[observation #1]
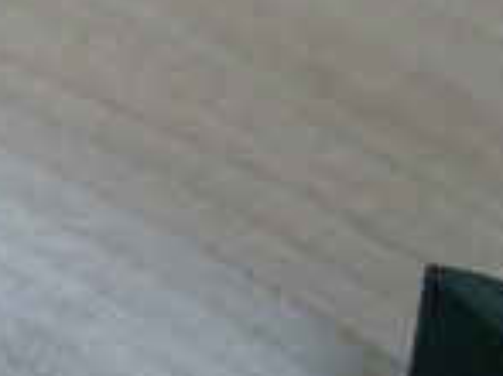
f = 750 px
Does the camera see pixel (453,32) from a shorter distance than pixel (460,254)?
No.
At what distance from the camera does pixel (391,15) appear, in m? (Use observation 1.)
0.161 m or so.
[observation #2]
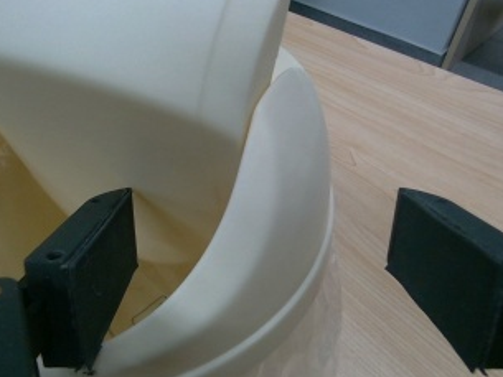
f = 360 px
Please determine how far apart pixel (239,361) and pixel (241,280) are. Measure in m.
About 0.025 m apart.
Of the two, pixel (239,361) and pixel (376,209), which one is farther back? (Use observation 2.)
It would be pixel (376,209).
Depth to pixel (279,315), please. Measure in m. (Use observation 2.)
It's about 0.090 m away.
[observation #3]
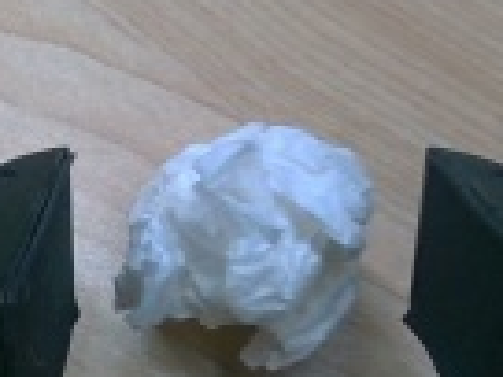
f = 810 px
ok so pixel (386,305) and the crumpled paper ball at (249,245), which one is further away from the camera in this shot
It would be pixel (386,305).
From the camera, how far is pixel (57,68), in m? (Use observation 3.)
The camera is 0.142 m from pixel (57,68).
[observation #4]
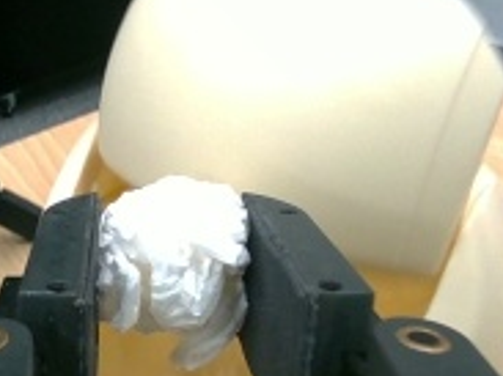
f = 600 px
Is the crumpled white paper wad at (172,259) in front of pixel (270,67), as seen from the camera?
Yes.
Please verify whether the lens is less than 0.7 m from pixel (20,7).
No.
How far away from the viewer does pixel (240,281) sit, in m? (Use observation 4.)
0.100 m from the camera.
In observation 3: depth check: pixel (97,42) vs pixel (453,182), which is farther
Pixel (97,42) is more distant.
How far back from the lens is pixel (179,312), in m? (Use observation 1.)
Roughly 0.121 m from the viewpoint.
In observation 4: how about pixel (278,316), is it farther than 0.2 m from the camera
No.
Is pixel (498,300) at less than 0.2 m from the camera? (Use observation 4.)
Yes.
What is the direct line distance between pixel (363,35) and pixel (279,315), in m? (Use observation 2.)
roughly 1.721 m
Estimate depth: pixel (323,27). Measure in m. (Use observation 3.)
That's 0.152 m.
